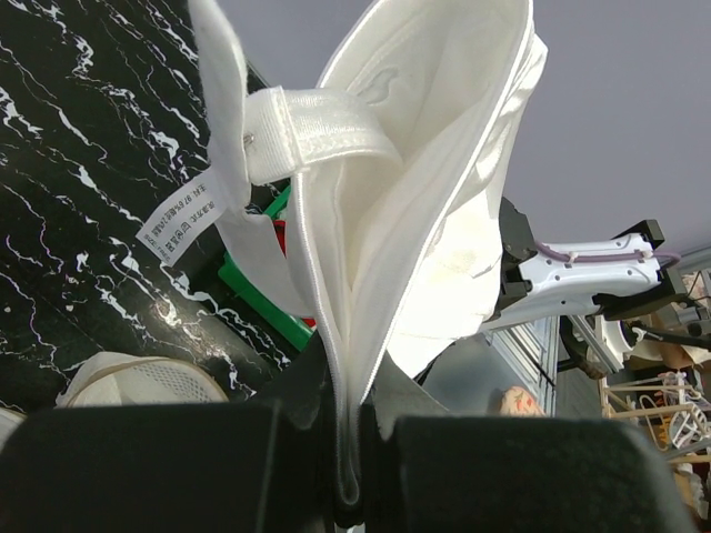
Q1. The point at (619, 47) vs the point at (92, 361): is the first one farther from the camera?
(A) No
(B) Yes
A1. B

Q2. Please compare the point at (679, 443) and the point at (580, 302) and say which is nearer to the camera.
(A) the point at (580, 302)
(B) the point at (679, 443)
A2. A

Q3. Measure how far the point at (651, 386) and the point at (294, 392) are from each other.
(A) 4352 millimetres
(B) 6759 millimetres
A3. A

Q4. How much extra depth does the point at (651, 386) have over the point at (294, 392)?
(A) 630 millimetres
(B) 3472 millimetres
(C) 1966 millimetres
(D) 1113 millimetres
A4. B

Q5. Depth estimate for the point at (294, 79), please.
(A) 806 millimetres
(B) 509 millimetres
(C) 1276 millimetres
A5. A

